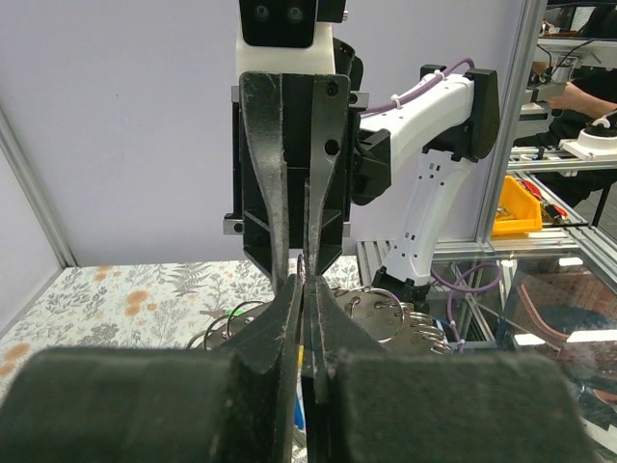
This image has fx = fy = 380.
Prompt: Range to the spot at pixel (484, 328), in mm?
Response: 688 millimeters

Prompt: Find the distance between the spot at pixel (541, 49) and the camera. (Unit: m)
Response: 0.860 meters

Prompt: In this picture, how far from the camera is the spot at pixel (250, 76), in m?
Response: 0.194 meters

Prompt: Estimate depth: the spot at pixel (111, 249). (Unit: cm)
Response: 93.4 centimeters

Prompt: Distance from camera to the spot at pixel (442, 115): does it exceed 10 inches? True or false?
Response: true

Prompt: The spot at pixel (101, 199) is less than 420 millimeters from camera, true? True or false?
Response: false

